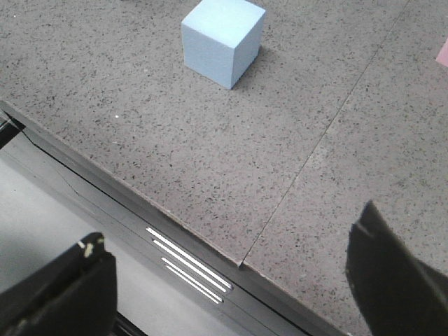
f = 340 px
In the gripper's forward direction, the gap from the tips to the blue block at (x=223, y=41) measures 9.1 inches.
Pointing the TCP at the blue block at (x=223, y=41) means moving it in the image up.
